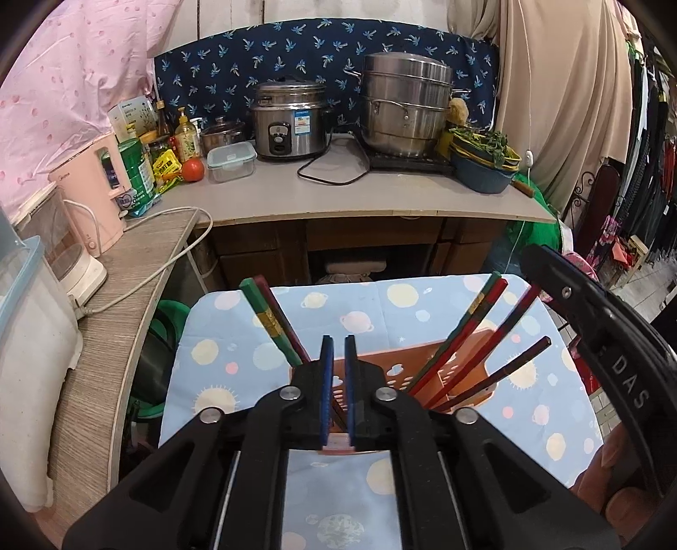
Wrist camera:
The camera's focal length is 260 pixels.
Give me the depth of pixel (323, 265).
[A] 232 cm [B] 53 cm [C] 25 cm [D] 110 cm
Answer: [D] 110 cm
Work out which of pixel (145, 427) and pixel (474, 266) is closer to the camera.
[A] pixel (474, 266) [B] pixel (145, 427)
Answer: [B] pixel (145, 427)
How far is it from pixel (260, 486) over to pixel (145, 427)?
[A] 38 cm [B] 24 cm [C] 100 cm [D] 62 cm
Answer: [D] 62 cm
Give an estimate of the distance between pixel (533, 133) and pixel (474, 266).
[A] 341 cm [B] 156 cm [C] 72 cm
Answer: [C] 72 cm
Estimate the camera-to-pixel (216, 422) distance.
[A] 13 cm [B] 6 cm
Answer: [B] 6 cm
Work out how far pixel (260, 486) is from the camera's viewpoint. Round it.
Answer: 4 cm.
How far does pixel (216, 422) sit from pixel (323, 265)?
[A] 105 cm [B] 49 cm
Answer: [A] 105 cm
